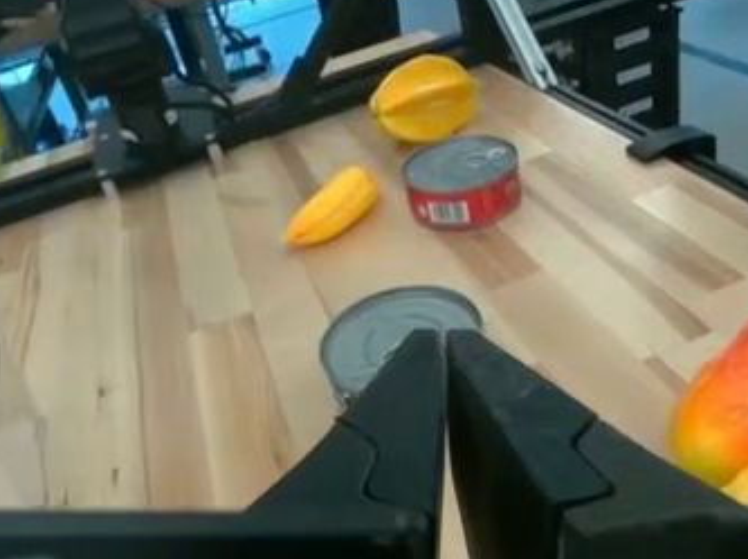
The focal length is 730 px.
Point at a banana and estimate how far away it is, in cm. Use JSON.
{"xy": [344, 200], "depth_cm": 53.7}
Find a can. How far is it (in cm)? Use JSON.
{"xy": [459, 173], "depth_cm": 51.2}
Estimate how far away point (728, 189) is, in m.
0.48
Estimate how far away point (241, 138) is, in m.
0.74
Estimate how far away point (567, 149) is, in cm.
58.0
